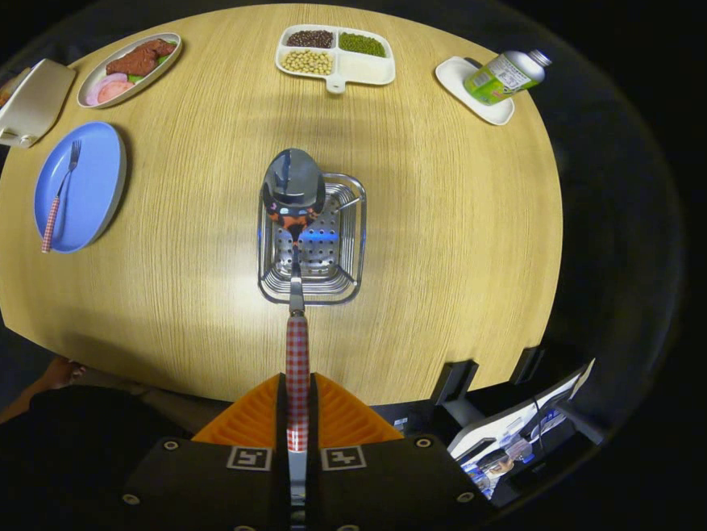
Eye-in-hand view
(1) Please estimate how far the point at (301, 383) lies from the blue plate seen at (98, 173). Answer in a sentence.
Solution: Going straight from the point at (301, 383) to the blue plate seen at (98, 173) covers 14.5 inches.
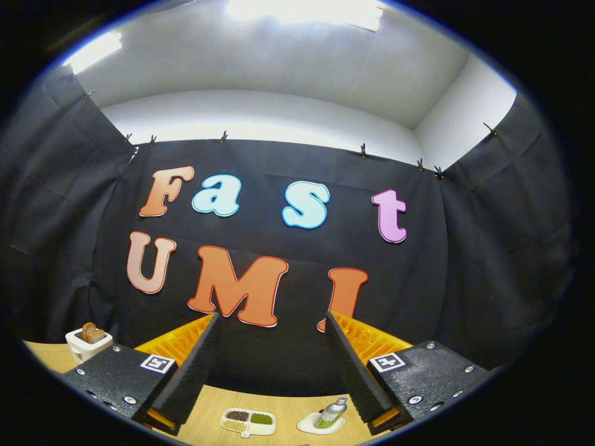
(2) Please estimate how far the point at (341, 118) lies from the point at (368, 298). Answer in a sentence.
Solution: Going straight from the point at (341, 118) to the point at (368, 298) covers 57.0 inches.
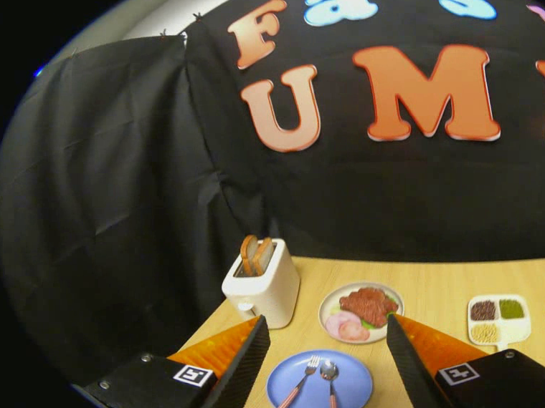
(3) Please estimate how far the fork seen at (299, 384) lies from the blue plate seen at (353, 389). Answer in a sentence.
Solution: Going straight from the fork seen at (299, 384) to the blue plate seen at (353, 389) covers 3.9 inches.
